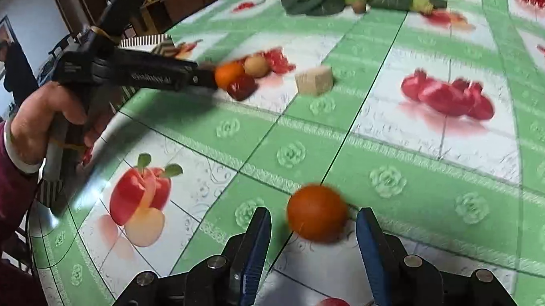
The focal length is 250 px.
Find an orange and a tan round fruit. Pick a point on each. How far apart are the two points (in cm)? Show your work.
Orange: at (317, 212), depth: about 11.3 cm
Tan round fruit: at (255, 66), depth: about 22.7 cm
Difference in the image plane: about 12.6 cm
Depth difference = 22.7 - 11.3 = 11.4 cm
Straight-line distance = sqrt(difference in the image plane^2 + depth difference^2) = sqrt(12.6^2 + 11.4^2) = 17.0 cm
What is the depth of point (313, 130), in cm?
18.4
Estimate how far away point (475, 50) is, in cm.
22.7
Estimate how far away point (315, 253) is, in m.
0.12
